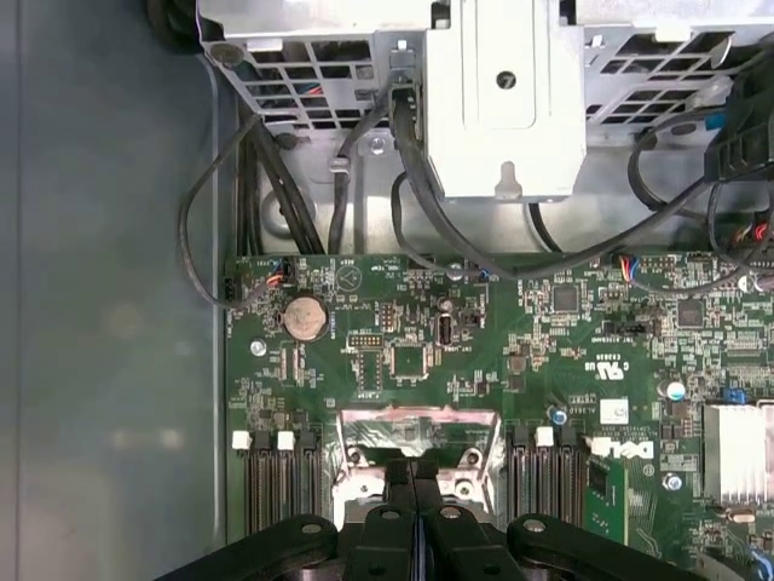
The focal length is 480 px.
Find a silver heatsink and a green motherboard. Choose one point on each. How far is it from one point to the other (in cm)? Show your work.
Silver heatsink: at (738, 430), depth ~ 21.2 cm
Green motherboard: at (558, 393), depth ~ 22.5 cm
Offset in the image plane ~ 7.8 cm
Depth offset = 22.5 - 21.2 = 1.3 cm
Distance = sqrt(offset in the image plane**2 + depth offset**2) = sqrt(7.8**2 + 1.3**2) = 7.9 cm
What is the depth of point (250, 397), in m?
0.23
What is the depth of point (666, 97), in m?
0.20
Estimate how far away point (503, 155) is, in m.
0.15
